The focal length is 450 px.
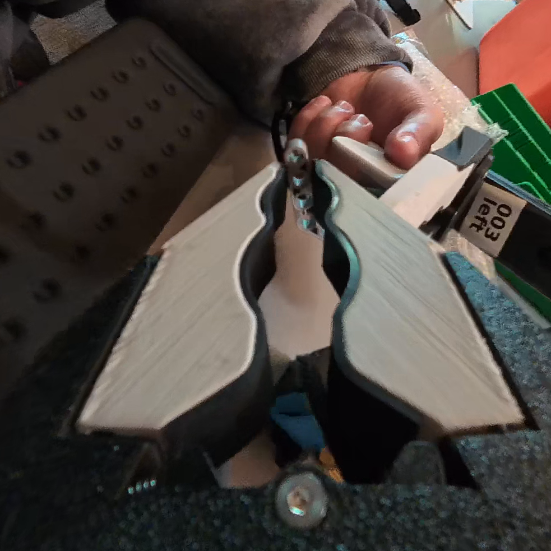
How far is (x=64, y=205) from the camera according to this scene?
216 millimetres

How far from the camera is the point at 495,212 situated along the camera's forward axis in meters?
0.266

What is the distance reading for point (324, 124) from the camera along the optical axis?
0.247 metres

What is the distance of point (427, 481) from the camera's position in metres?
0.059

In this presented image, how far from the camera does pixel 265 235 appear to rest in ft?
0.336

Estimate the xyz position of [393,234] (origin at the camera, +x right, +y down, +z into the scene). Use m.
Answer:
(0.027, -0.010, 0.099)

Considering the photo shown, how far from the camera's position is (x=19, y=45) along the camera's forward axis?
264mm

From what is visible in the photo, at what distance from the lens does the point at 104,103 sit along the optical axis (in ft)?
0.807

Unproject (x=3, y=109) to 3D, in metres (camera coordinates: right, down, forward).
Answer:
(-0.125, -0.079, 0.211)

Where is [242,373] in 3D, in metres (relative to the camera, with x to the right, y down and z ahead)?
(-0.004, 0.014, 0.073)

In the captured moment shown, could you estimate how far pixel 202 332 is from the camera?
0.081 metres

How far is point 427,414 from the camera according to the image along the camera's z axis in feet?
0.218

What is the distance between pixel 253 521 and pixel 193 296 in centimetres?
4.2
